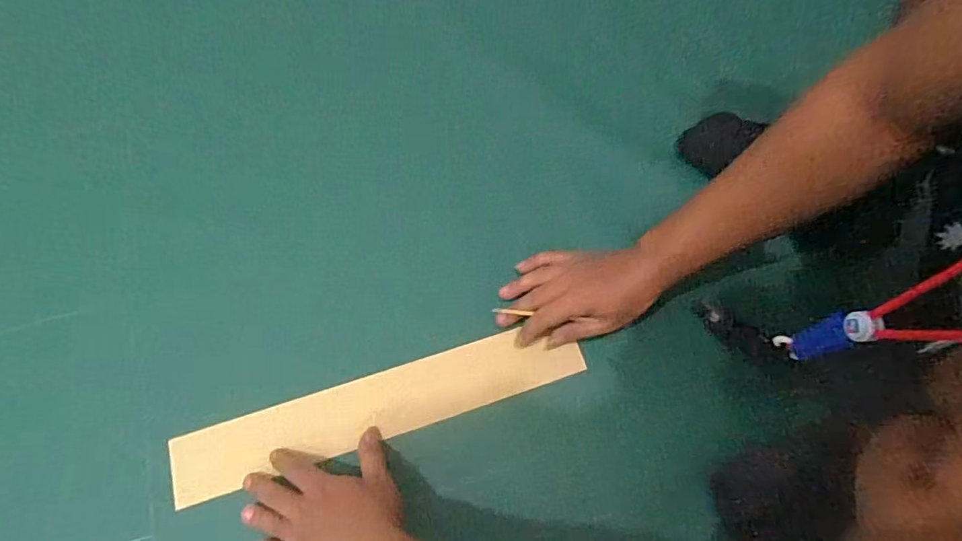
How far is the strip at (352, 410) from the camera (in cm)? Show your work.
Edges: (171, 478), (578, 344)
True size ≈ 42.8 cm
Apparent size = √((578 - 171)² + (478 - 344)²) = 428 px
Focal length ≈ 520 px
Distance from the camera = focal length × true size / apparent size = 520 × 42.8 / 428 = 52.0 cm
